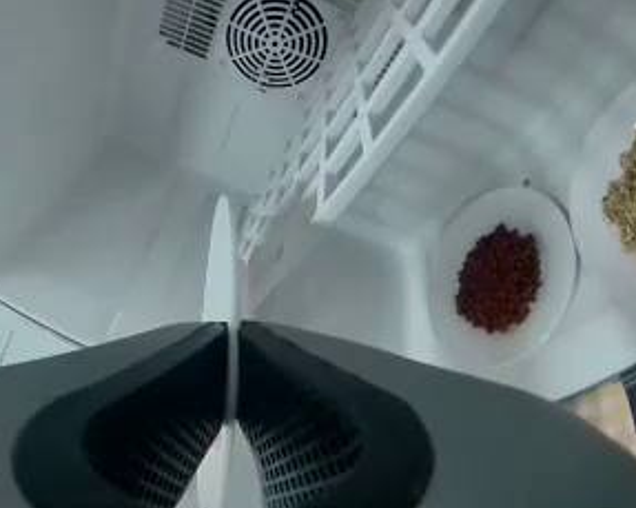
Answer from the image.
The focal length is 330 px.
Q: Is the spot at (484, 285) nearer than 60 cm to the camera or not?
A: yes
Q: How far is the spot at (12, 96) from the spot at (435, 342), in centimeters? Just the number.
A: 40
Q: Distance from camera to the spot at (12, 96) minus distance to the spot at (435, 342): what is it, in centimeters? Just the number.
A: -21
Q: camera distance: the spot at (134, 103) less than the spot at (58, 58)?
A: no
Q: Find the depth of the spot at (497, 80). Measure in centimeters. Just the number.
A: 25
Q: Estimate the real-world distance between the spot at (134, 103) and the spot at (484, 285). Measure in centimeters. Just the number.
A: 37
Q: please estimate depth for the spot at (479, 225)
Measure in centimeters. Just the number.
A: 32
